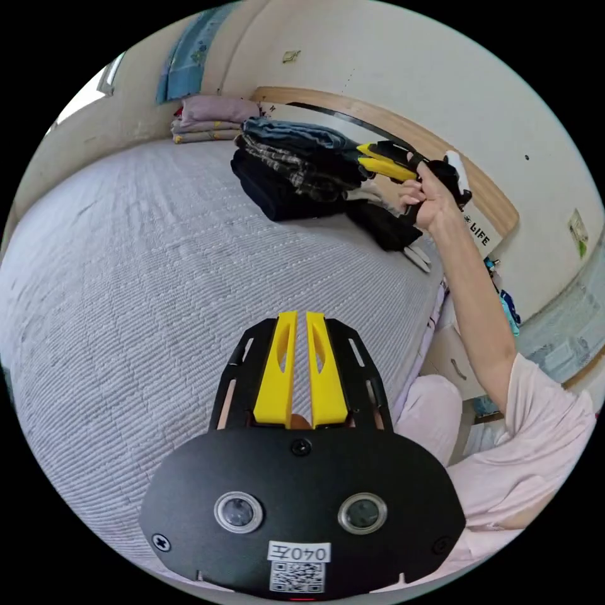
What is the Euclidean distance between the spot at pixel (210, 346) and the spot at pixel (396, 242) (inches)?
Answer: 25.9 inches
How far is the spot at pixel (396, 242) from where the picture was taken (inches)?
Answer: 22.8 inches
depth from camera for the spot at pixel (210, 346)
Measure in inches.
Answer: 9.8 inches
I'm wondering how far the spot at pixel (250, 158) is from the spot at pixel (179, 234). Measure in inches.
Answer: 13.1 inches
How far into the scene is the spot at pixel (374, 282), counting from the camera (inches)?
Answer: 18.0 inches
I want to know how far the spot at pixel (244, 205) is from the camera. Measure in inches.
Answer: 18.5 inches
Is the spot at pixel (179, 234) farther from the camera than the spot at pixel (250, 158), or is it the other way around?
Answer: the spot at pixel (250, 158)
